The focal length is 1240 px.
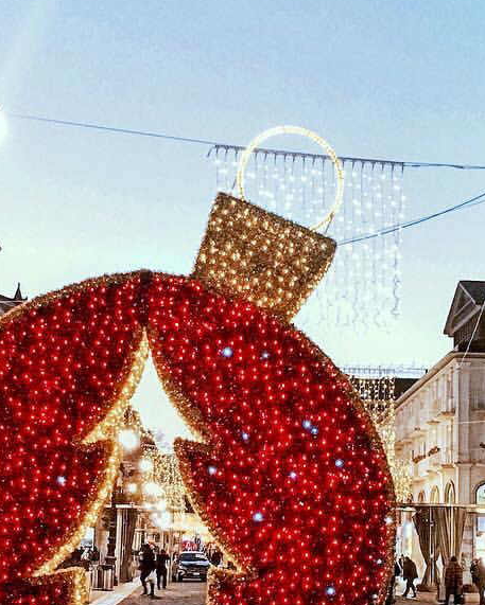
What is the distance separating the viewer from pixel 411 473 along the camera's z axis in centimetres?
7734

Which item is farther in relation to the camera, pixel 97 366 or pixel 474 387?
pixel 474 387

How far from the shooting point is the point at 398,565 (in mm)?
41555

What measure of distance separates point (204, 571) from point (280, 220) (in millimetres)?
53014

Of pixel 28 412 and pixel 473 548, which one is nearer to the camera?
pixel 28 412

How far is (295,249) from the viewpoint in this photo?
961 centimetres

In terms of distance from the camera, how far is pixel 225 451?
29.1 ft

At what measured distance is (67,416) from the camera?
8.82 meters

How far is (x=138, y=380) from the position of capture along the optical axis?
9062 millimetres

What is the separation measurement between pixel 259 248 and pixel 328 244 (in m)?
0.54

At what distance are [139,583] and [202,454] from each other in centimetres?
4575

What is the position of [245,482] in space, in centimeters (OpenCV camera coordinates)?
(2, 129, 881)

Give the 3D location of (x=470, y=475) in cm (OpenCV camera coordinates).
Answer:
(1136, 862, 6135)

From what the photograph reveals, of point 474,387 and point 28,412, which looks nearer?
point 28,412

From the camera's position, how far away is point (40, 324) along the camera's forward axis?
8963 millimetres

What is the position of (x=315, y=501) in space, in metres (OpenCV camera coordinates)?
(0.52, 1.43, 8.83)

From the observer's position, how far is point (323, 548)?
28.8 feet

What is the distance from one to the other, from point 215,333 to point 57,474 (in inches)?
59.6

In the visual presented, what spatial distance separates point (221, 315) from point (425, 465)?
63.9 metres

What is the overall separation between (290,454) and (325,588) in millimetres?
986

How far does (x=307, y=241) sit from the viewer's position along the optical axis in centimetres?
961
